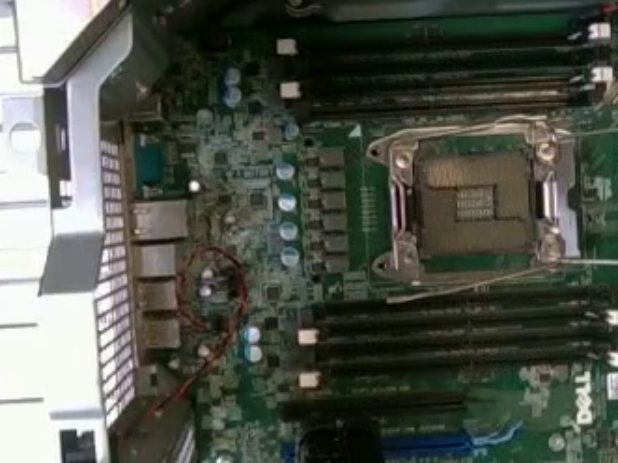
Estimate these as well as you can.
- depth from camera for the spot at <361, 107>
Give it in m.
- The camera is 0.357m from the spot at <361, 107>.
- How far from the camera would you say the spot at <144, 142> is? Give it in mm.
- I'd estimate 350mm.
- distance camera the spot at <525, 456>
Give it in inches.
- The camera is 14.5in from the spot at <525, 456>.
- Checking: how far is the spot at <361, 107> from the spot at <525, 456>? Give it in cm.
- Best guess: 19.1cm.
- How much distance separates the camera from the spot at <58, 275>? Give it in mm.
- 213mm, roughly.
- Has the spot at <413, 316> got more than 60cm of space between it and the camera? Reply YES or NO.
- NO
